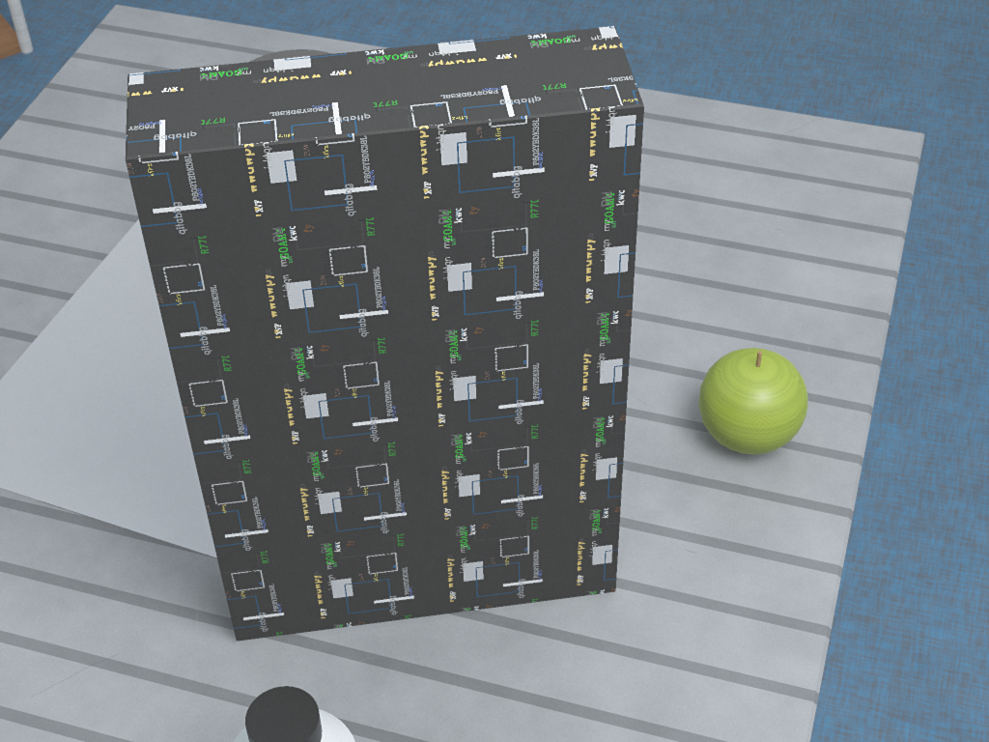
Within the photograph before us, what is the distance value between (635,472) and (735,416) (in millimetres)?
66

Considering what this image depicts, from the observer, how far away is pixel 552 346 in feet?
2.257

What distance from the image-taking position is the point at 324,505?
74.0 cm

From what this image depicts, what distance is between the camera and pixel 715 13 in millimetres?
2338

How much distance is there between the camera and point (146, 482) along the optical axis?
881mm

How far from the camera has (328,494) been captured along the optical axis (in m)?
0.735

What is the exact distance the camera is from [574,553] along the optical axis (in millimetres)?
793

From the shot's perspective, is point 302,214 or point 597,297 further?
point 597,297

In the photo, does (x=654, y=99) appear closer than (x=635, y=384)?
No

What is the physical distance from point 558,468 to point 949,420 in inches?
43.90

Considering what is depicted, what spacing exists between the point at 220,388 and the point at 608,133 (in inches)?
7.89

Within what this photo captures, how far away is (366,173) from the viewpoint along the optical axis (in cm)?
60.7

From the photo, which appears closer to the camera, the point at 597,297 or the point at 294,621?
the point at 597,297

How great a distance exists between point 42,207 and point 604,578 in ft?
1.586

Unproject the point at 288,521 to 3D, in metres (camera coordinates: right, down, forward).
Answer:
(-0.097, 0.071, 0.744)

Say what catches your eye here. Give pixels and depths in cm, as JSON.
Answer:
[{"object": "box", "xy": [399, 318], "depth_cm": 66.3}]

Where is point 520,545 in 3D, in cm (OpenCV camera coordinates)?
(1.3, 8.6, 78.2)

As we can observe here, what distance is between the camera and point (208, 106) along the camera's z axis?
60.8cm
